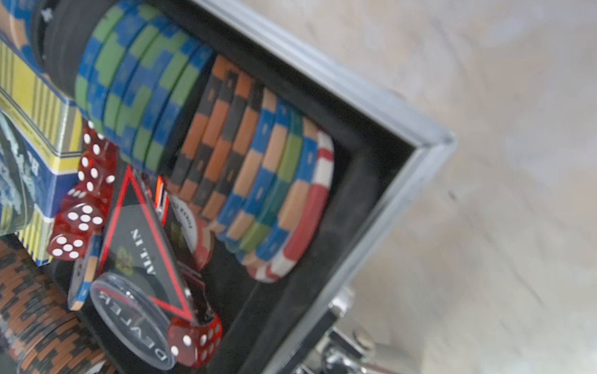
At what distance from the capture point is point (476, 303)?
0.292ft

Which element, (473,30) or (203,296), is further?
(203,296)

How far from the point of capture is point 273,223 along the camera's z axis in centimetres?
6.5

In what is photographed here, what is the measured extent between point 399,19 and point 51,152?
0.113 m

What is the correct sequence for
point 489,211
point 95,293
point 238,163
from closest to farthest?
point 238,163
point 489,211
point 95,293

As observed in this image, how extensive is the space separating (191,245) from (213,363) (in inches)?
1.34

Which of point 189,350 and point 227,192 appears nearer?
point 227,192

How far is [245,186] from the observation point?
6.3cm

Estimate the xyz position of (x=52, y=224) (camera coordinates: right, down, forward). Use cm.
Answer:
(-9.0, 1.3, 10.3)

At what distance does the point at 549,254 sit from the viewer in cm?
8.1

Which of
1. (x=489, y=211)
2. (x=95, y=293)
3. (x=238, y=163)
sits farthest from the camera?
(x=95, y=293)

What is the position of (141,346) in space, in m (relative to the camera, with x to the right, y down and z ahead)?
(-0.056, 0.052, 0.103)

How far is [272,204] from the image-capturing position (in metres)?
0.064

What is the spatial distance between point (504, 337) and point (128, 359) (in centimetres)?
12.6

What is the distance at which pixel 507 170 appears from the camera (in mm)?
81

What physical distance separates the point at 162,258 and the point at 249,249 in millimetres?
45

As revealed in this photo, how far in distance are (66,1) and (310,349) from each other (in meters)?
0.096

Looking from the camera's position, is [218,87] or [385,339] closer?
[218,87]

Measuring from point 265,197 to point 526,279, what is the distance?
0.220ft

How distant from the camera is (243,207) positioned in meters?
0.064

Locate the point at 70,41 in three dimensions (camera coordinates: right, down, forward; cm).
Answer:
(-5.3, -3.1, 6.5)

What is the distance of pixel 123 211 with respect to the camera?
9.8 centimetres

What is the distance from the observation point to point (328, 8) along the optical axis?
0.297ft
